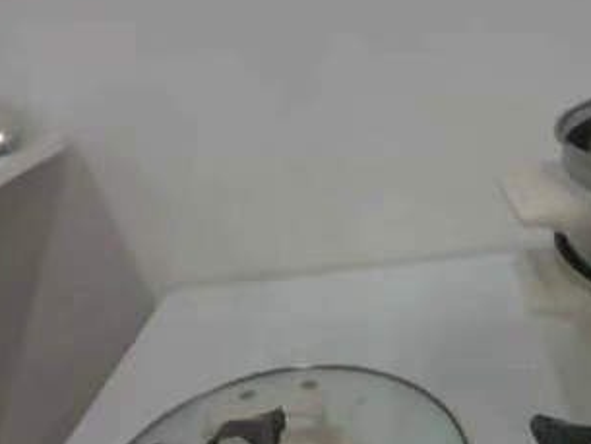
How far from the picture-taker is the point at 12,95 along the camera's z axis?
0.764 m

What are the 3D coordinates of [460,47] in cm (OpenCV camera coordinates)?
(17.6, -18.4, 67.2)

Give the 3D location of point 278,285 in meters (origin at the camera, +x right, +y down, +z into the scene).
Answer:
(-0.018, 0.076, 0.760)

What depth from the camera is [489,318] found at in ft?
1.974

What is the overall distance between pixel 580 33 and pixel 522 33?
61 millimetres

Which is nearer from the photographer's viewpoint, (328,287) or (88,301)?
(328,287)

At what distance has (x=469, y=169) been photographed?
28.11 inches

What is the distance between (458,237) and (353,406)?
29.9 centimetres

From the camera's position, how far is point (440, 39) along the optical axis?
2.208 ft

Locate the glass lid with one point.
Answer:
(367, 423)

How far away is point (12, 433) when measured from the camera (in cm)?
93.4

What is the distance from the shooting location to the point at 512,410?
474 mm

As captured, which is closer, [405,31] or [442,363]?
[442,363]

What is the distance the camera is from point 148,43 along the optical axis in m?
0.723

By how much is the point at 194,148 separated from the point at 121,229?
5.54 inches

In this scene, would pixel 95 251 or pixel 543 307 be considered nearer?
pixel 543 307

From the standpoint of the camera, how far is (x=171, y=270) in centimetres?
81.2

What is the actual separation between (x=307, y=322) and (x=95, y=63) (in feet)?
1.191
